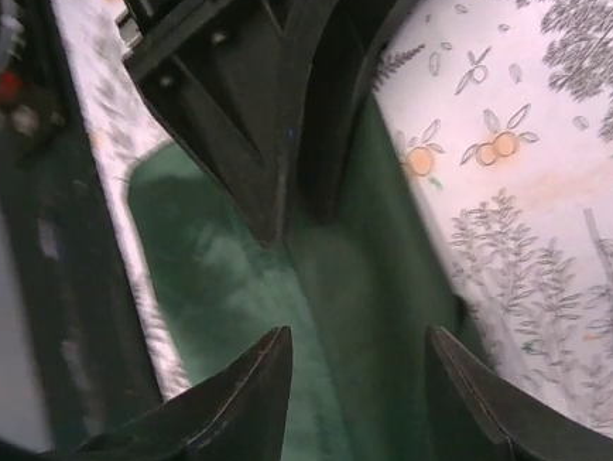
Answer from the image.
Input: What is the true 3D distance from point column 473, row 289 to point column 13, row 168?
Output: 37.3 cm
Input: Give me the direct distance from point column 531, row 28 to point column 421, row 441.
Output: 16.6 cm
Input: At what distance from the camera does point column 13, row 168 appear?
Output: 44.4 cm
